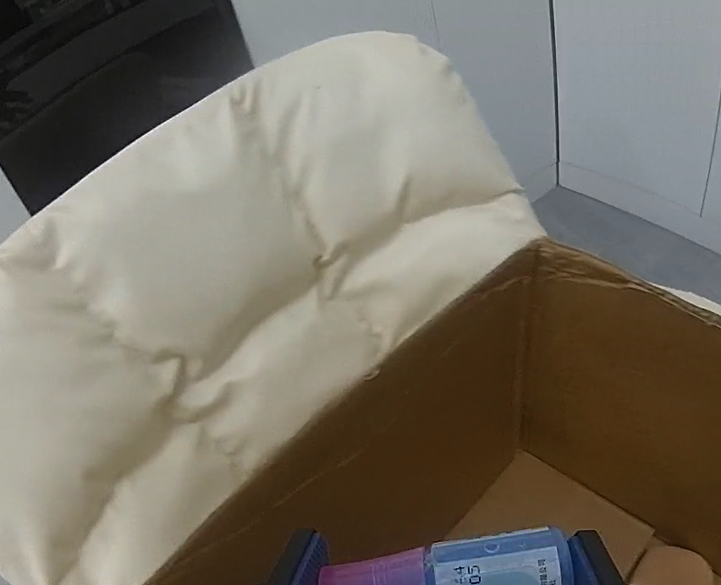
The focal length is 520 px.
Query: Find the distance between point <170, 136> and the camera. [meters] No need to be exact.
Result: It's 0.35 meters away.
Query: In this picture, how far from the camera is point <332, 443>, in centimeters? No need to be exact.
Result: 22 centimeters, roughly.
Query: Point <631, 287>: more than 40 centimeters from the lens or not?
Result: No
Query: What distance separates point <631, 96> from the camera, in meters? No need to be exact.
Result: Close to 1.05 meters.
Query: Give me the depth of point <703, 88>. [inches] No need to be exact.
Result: I'd say 35 inches.
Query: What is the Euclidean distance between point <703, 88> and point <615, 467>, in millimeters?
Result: That's roughly 971 millimeters.
